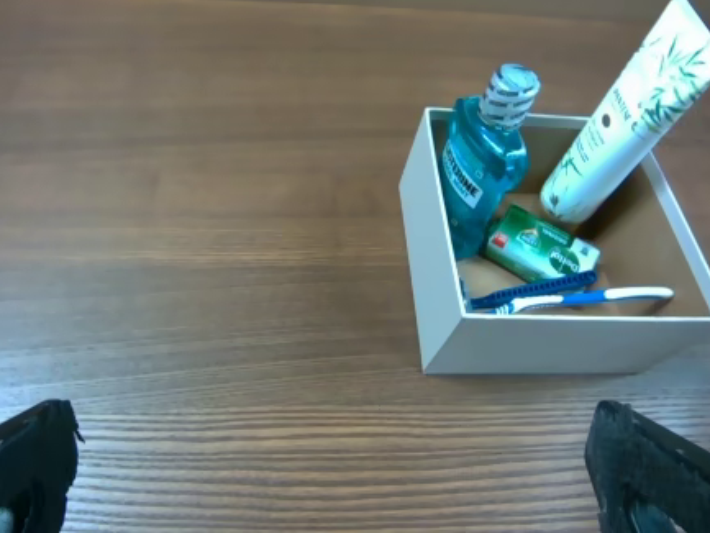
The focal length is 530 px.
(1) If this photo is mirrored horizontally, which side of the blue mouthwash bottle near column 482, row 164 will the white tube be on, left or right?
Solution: left
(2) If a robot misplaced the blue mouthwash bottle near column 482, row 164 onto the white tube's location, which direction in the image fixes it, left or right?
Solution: left
